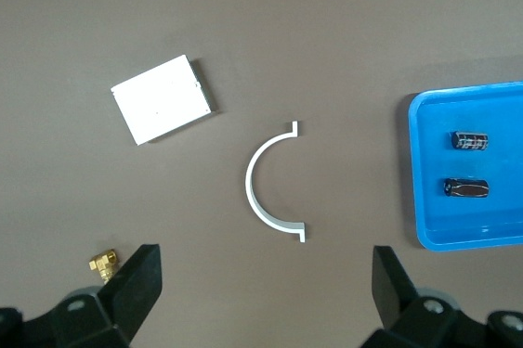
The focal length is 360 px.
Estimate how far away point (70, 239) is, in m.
0.619
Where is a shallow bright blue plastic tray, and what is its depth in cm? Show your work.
Position in the image: (514, 111)
Edge pixels: (494, 84), (506, 244)
Apparent size = √((506 − 494)² + (244 − 84)²) = 160 px
Physical size ≈ 26.1 cm
Distance from the camera = focal length × physical size / apparent size = 360 × 26.1 / 160 = 58.7 cm
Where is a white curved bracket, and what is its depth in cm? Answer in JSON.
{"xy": [293, 227], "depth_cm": 59.3}
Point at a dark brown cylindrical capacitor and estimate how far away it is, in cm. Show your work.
Position in the image: (456, 187)
Edge pixels: (444, 186), (487, 189)
Apparent size = √((487 − 444)² + (189 − 186)²) = 43 px
Physical size ≈ 6.7 cm
Distance from the camera = focal length × physical size / apparent size = 360 × 6.7 / 43 = 56.1 cm
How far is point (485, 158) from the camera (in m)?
0.601
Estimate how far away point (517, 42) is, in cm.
58.8
